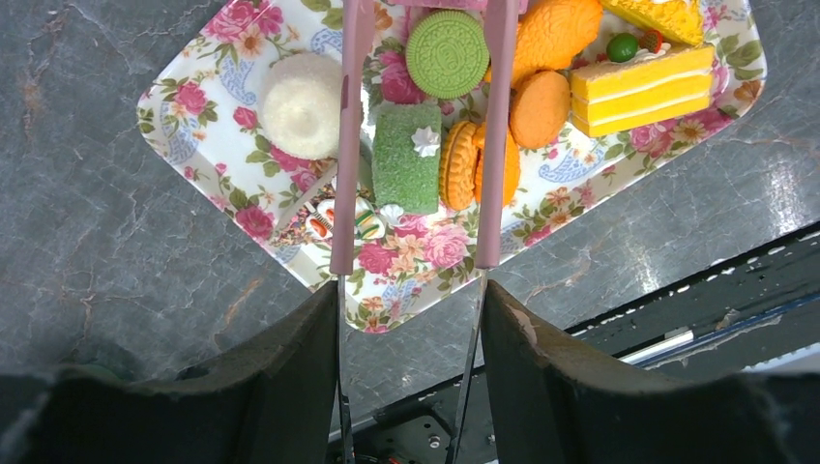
Query: Suppose the camera sits at the origin with axes x right, y up, z backward. Where, in centimeters, is the orange sandwich biscuit?
Result: (2.4, 3.6, -21.7)
